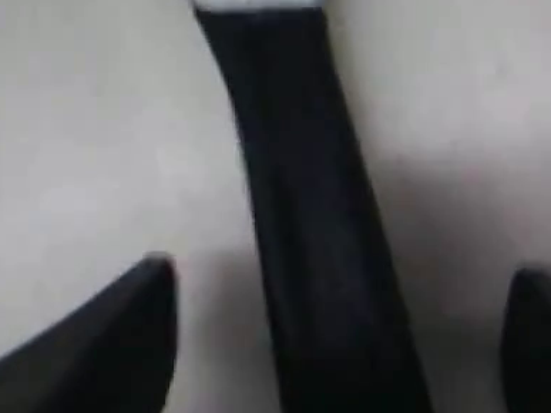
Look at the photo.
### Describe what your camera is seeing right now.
A long, dark, strap-like or handle-like object runs from the top of the view down to the bottom over a pale, plain surface. Its top end meets something whitish at the edge of the frame. Dark, blurry shapes that are probably your gripper's fingers show at the lower left and lower right.

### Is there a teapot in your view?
No, there is no teapot.

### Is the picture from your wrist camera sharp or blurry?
Blurry, with soft edges throughout.

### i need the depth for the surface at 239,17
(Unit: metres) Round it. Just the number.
0.11

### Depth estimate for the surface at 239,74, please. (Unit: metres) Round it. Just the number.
0.11

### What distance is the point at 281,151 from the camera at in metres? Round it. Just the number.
0.11

